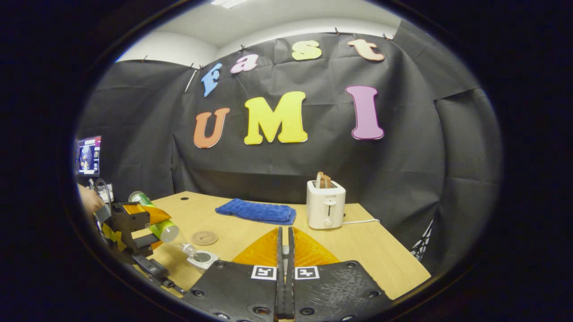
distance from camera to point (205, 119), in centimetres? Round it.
92 cm.

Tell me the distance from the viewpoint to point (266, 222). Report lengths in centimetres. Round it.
54 cm.

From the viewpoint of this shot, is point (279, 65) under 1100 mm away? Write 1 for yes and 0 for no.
1

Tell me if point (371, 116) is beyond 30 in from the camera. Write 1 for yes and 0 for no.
0

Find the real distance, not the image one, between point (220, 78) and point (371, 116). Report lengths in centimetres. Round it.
117 cm.

